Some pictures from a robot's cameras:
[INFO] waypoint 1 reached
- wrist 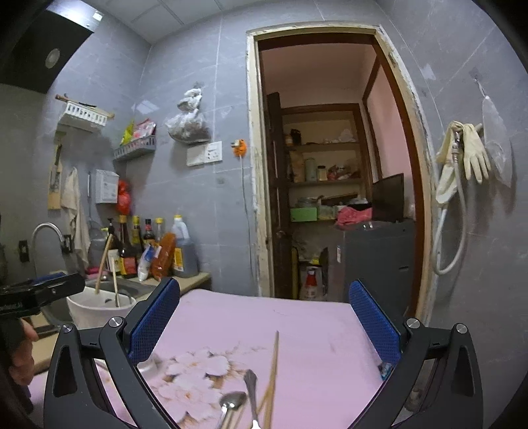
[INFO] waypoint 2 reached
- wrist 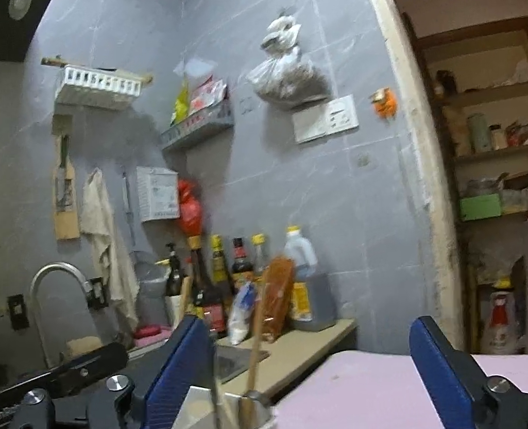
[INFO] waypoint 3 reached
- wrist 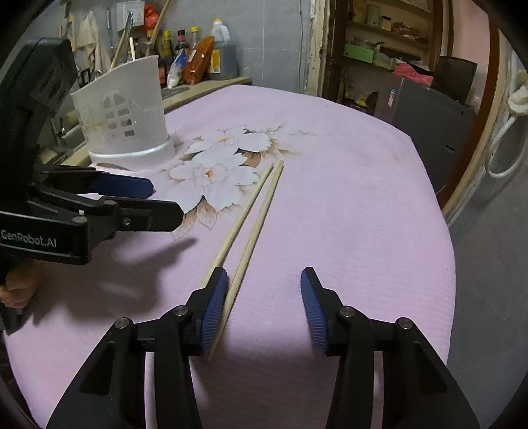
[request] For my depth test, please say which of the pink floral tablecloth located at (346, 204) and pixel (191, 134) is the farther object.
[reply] Pixel (191, 134), I'd say.
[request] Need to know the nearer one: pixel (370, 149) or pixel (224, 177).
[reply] Pixel (224, 177) is nearer the lens.
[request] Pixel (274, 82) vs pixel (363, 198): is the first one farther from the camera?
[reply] yes
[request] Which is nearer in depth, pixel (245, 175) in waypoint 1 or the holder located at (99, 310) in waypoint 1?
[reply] The nearer one is the holder located at (99, 310) in waypoint 1.
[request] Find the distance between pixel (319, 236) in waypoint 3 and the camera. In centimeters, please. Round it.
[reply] 15 cm, roughly.
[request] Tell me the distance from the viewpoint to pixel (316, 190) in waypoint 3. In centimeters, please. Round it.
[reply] I'd say 18 cm.
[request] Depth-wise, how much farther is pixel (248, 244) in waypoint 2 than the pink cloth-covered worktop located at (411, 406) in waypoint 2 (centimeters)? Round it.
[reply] Around 63 cm, I think.
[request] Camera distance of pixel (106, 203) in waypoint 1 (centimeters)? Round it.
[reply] Maybe 82 cm.
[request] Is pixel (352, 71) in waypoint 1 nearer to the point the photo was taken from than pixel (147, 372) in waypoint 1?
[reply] no
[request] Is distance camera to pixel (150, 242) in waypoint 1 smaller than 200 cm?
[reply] yes
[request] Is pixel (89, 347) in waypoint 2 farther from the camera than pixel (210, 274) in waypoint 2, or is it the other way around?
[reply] Pixel (210, 274) in waypoint 2, by depth.
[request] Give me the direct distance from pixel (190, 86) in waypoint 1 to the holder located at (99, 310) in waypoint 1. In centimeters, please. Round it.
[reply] Roughly 104 cm in a straight line.
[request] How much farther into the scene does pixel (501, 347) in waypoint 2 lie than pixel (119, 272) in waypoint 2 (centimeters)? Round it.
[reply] Approximately 37 cm.
